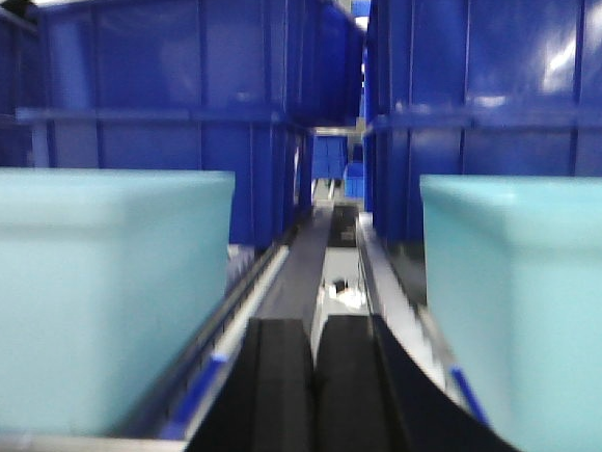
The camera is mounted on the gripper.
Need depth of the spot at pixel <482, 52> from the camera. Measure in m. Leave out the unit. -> 0.579
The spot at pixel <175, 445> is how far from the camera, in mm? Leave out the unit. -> 240
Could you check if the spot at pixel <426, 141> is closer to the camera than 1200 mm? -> Yes
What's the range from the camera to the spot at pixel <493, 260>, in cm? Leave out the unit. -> 23.7
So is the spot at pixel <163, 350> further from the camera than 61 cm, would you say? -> No
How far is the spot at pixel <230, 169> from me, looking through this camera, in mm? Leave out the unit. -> 637
